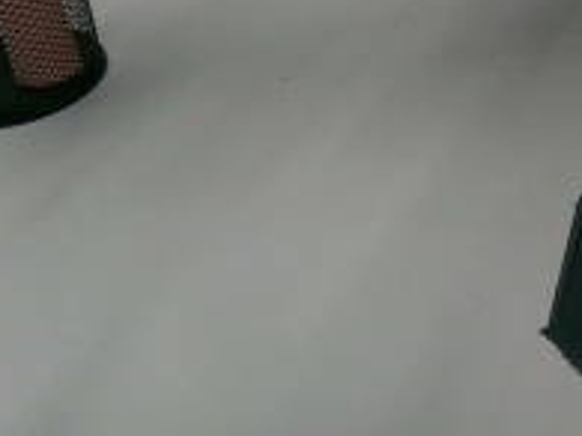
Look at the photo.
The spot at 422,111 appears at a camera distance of 258 mm.
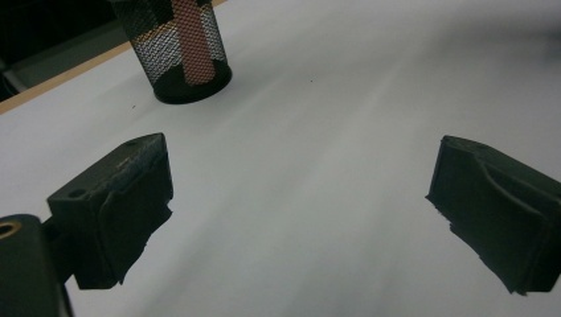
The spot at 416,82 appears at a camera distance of 253 mm.
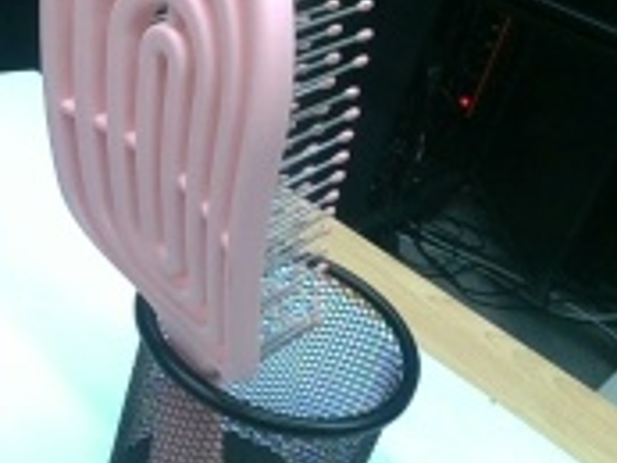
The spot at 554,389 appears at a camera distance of 465 mm.
